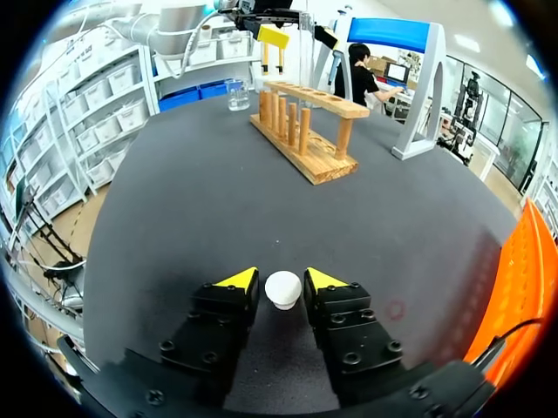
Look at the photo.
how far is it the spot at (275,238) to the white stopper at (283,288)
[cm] Roughly 6.2 cm.
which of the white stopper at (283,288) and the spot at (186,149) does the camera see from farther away The spot at (186,149).
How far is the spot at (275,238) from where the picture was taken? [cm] Roughly 15.6 cm.
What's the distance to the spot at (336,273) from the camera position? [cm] Roughly 13.0 cm.
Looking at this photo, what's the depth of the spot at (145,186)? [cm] Roughly 21.2 cm.
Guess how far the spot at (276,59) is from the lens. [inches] Roughly 74.8 in.
